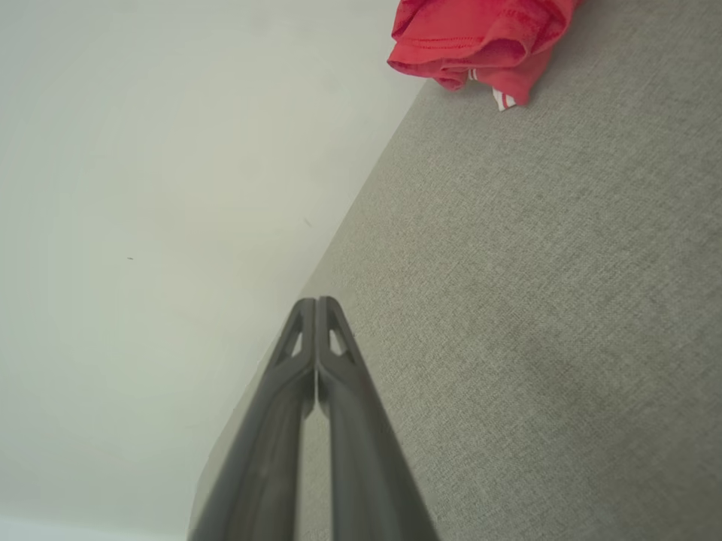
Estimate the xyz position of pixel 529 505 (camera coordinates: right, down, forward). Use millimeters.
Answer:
(68, 95, 147)

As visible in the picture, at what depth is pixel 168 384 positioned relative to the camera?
0.709 meters

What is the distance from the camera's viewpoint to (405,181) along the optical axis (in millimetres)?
369

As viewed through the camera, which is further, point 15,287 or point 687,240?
point 15,287

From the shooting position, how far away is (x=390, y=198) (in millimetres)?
382

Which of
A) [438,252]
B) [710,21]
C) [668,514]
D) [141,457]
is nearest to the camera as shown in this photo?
[668,514]

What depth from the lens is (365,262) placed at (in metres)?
0.368

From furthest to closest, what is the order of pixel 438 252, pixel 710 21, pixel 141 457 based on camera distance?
pixel 141 457, pixel 438 252, pixel 710 21

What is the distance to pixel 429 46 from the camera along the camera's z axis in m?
0.284

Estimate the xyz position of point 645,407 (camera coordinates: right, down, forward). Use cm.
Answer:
(9.9, 4.8, 13.2)

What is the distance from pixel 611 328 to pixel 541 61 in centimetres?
18.2

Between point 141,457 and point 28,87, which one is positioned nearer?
point 28,87

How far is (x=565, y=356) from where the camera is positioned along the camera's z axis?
0.526 feet

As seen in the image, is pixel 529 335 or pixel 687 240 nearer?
pixel 687 240

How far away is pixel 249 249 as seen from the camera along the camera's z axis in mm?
619

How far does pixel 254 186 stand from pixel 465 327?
461mm

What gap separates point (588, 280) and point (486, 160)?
0.126m

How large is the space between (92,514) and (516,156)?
3.979ft

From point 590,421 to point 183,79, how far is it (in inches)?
22.90

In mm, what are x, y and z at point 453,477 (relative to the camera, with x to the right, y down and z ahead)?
(46, 102, 178)

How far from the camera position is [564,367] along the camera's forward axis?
0.158 metres

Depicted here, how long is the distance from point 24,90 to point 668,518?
2.329ft

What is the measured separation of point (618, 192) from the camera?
0.563 feet
